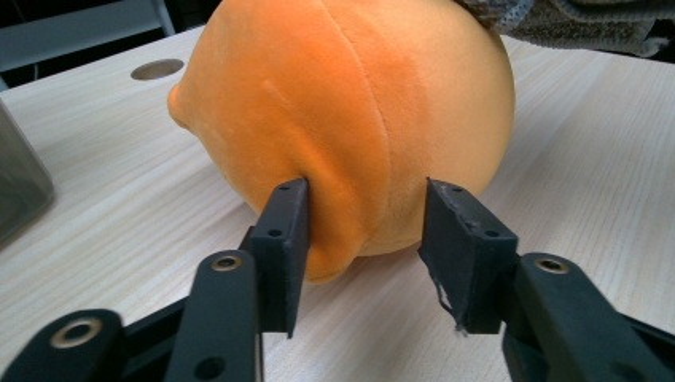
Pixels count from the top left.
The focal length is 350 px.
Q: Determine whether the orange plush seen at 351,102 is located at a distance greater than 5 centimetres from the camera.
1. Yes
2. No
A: 1
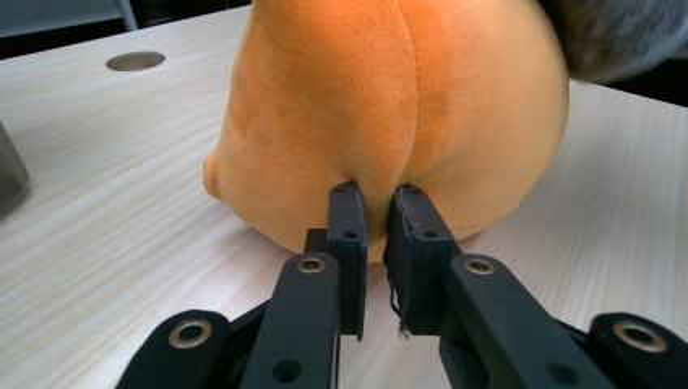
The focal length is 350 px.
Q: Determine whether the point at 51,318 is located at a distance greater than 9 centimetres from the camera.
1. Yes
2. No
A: 1
